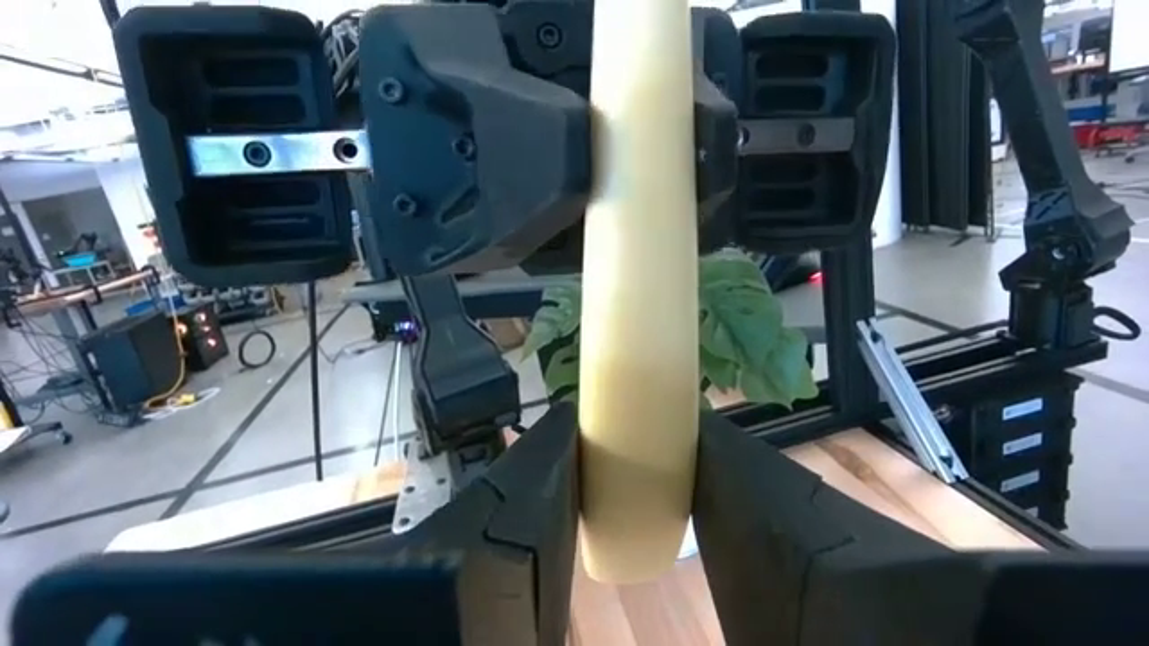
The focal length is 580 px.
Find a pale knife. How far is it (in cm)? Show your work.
Position in the image: (632, 341)
Edges: (582, 292), (697, 292)
Size in the image = 697 - 582 = 115 px
True size ≈ 1.7 cm
Depth = focal length × true size / size in the image = 580 × 1.7 / 115 = 8.6 cm
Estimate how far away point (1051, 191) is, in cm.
49.4
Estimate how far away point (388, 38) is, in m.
0.122
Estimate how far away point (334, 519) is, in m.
0.541
